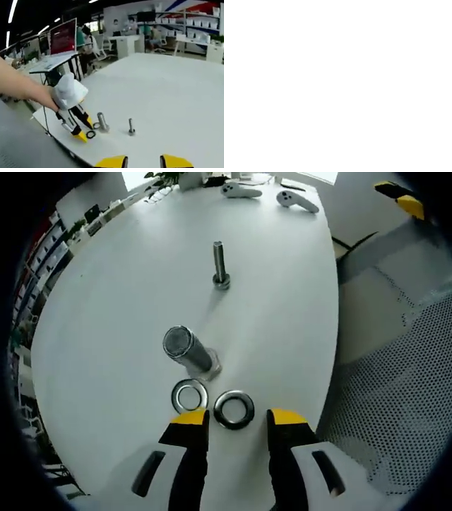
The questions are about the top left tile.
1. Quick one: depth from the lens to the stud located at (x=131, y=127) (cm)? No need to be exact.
34 centimetres
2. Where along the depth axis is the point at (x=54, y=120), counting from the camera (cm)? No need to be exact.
48 centimetres
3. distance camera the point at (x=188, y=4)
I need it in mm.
3625 millimetres
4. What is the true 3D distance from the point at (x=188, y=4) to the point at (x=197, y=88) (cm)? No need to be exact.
523 centimetres
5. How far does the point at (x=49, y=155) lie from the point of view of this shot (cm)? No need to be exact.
32 centimetres
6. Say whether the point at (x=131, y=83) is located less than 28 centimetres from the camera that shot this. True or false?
false
